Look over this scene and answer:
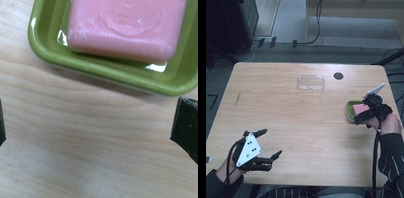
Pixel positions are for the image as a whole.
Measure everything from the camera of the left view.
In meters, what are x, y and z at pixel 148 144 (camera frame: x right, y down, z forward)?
(0.043, 0.040, 0.164)

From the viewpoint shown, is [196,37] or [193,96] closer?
[196,37]

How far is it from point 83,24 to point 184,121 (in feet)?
0.27

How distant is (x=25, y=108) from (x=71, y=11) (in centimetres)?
8.9

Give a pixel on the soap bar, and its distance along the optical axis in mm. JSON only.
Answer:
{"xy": [125, 24], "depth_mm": 117}

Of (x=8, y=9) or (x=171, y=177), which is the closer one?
(x=8, y=9)

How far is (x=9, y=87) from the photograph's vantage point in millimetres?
150

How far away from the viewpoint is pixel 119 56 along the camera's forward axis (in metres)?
0.13

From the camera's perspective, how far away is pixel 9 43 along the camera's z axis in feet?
0.48

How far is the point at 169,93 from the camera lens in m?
0.13

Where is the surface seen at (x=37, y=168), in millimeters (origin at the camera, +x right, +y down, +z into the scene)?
(-56, 64, 159)

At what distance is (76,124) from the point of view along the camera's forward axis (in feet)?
0.52

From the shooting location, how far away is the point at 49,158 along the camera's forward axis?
0.521ft

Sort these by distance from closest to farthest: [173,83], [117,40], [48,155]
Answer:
[117,40] < [173,83] < [48,155]

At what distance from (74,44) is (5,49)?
0.234 ft

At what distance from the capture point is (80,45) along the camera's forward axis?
119mm

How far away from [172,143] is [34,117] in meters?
0.12

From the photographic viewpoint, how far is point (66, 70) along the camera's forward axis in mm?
153
